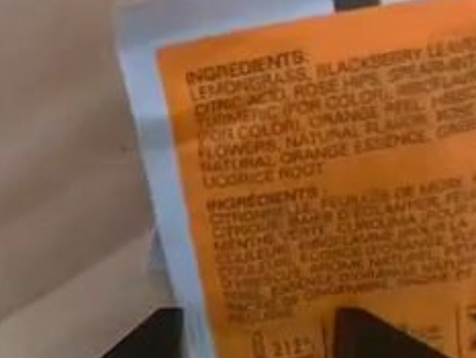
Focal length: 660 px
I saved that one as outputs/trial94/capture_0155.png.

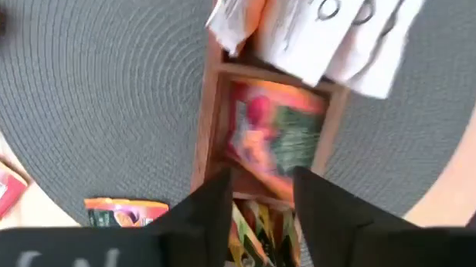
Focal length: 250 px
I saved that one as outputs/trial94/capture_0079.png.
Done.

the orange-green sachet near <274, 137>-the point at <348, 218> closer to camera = point at <348, 218>
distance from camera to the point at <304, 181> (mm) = 88
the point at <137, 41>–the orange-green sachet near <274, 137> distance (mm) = 120
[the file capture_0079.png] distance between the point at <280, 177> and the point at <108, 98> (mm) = 145
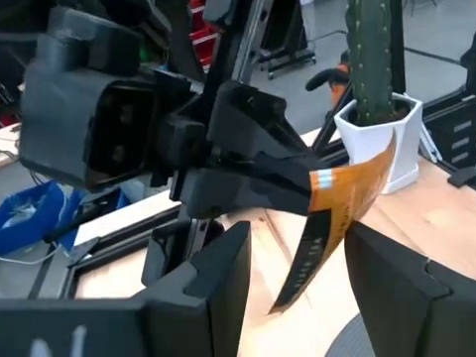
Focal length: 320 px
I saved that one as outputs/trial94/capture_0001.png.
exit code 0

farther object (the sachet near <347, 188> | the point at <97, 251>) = point at <97, 251>
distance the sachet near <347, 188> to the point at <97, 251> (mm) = 704
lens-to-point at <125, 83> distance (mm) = 137
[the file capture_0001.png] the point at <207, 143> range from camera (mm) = 172
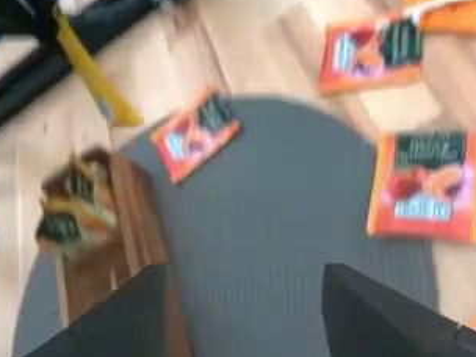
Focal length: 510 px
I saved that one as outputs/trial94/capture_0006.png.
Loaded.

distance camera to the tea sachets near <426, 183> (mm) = 330
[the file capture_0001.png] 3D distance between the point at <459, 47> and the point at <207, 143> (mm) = 3767
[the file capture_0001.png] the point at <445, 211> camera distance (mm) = 483
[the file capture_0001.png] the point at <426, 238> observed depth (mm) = 457
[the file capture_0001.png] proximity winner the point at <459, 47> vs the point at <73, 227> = point at <73, 227>
